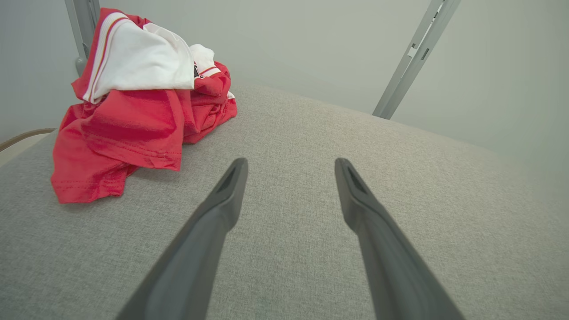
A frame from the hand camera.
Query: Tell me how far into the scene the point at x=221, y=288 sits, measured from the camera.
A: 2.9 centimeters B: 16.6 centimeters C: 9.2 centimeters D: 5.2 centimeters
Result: B
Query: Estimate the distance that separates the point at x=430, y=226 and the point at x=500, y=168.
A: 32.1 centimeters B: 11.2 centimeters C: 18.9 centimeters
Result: A
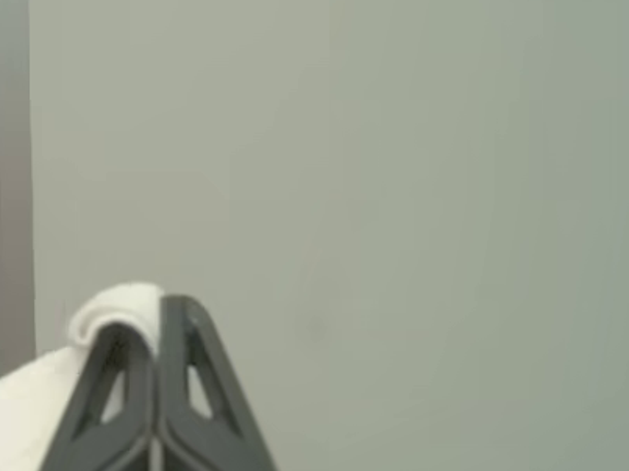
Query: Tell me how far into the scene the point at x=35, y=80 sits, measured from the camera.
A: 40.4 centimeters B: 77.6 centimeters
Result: A
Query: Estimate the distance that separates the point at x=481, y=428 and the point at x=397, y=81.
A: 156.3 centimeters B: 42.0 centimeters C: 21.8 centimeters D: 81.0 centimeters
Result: C
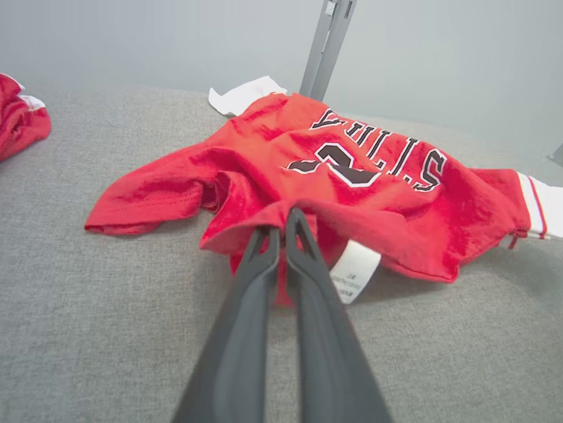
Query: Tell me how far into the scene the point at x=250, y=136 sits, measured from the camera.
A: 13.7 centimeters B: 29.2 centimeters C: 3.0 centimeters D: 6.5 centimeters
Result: B
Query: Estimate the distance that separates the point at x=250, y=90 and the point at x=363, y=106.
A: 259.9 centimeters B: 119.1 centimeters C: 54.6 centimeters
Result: C
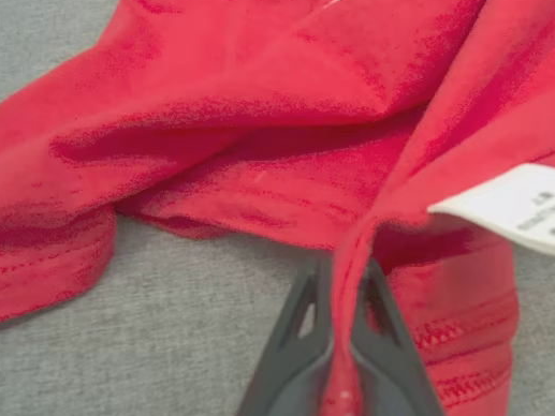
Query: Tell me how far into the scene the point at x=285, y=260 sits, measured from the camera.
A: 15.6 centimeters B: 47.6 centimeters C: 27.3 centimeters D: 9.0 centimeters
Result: A
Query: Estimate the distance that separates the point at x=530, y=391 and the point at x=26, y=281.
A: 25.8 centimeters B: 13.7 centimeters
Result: B
